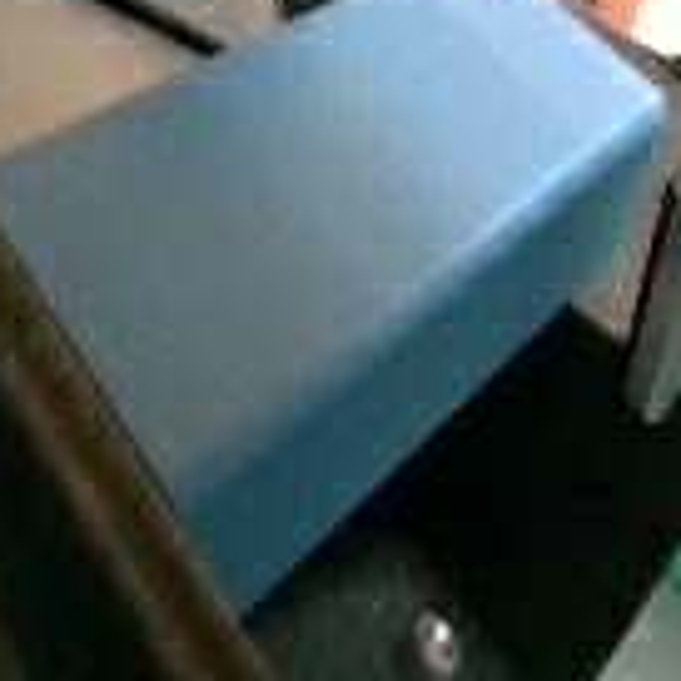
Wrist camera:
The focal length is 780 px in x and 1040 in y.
Q1. What depth does the camera see point (161, 613) at? (in cm)
A1. 6.7 cm.

Q2. How far apart are point (136, 126) and point (17, 370) in real space, point to point? (in cm)
A2. 4.2 cm.

Q3. depth from camera for point (405, 300)
(in cm)
A3. 10.3 cm.

